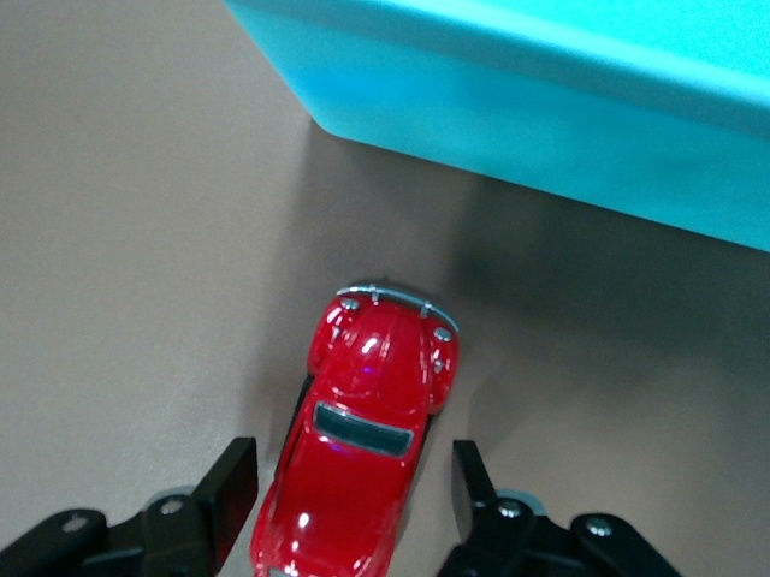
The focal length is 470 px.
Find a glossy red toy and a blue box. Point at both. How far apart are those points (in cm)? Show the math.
Glossy red toy: at (383, 349), depth ≈ 14.6 cm
Blue box: at (627, 107), depth ≈ 7.7 cm
Offset in the image plane ≈ 6.4 cm
Depth offset = 14.6 − 7.7 = 6.9 cm
Straight-line distance = √(offset in the image plane² + depth offset²) = √(6.4² + 6.9²) = 9.4 cm
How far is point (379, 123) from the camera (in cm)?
13.0
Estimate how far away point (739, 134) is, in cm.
7.5
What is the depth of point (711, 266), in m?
0.171
